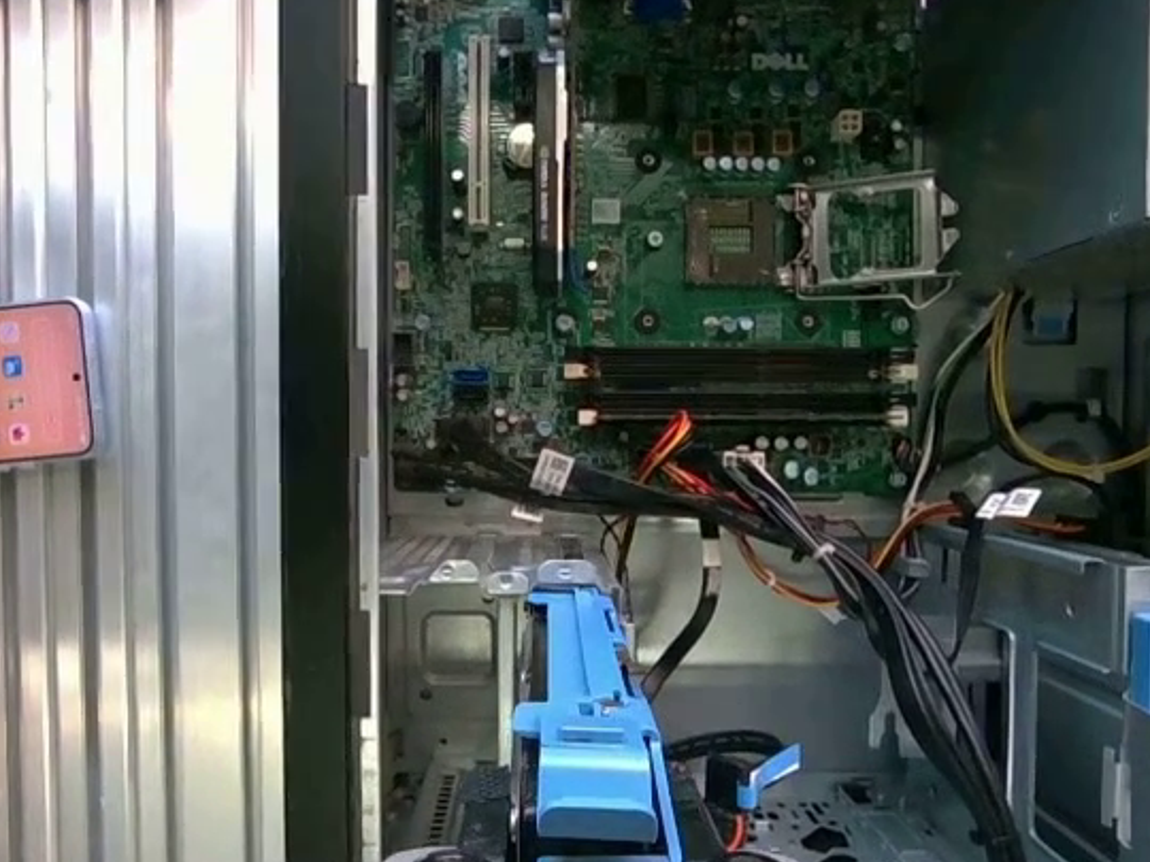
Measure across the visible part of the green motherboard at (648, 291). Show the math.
Real size: about 19.7 cm
Edge pixels: (643, 446), (659, 22)
Apparent size = sqrt((659 - 643)^2 + (446 - 22)^2) = 424 px
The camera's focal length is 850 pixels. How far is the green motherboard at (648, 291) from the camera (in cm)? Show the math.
Depth = focal length * real size / apparent size = 850 * 19.7 / 424 = 39.5 cm
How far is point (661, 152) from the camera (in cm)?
39.2
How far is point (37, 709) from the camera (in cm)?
41.8
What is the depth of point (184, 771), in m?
0.420
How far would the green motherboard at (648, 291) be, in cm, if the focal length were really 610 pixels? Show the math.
Depth = focal length * real size / apparent size = 610 * 19.7 / 424 = 28.3 cm
